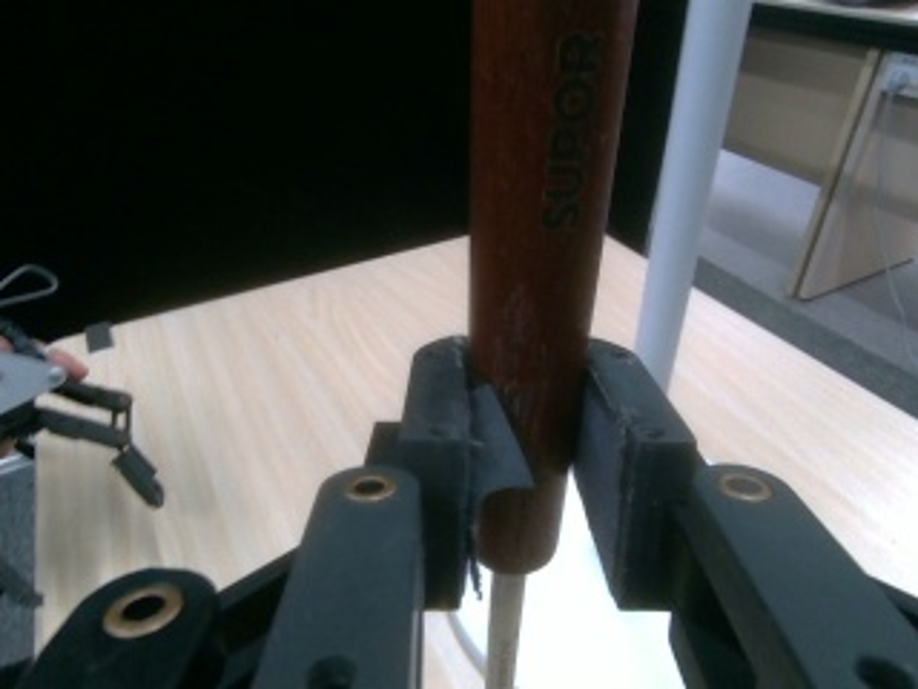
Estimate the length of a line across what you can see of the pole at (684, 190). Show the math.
Actual span ≈ 2.0 cm
Opposite edges: (657, 186), (708, 195)
Span in the image = √((708 - 657)² + (195 - 186)²) = 52 px
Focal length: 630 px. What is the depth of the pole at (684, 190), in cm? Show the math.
Depth = focal length · actual span / span in the image = 630 · 2.0 / 52 = 24.2 cm
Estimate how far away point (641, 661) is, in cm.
32.1
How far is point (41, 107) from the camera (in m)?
0.649
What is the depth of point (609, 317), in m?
0.600
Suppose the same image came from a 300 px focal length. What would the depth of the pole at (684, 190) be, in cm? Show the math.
Depth = focal length · actual span / span in the image = 300 · 2.0 / 52 = 11.5 cm
